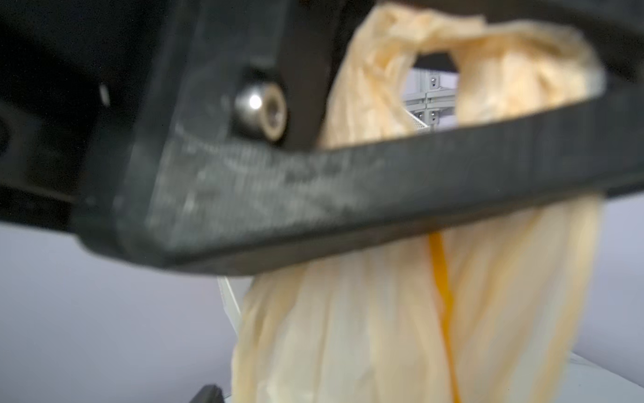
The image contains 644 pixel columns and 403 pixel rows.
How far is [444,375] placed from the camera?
60mm

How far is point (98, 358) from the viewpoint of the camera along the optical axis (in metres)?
0.447

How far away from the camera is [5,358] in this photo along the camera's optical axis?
15.53 inches

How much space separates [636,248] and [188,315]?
65.8 centimetres

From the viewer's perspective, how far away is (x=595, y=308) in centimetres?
48.0

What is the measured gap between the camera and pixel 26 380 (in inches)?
16.11

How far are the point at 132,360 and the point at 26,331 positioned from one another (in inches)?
5.38

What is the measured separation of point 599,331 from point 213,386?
0.617 m

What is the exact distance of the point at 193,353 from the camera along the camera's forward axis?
0.514 meters

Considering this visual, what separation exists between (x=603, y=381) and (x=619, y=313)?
0.095m

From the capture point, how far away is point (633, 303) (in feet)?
1.439

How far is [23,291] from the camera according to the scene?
0.393 meters

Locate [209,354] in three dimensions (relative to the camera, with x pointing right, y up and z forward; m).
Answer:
(-0.195, -0.249, 0.528)

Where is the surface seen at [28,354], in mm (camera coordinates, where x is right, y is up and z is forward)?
(-393, -192, 406)

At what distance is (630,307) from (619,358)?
8.3 centimetres

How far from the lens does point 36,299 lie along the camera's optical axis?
0.401 metres

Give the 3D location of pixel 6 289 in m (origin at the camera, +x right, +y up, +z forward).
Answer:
(-0.397, -0.105, 0.385)
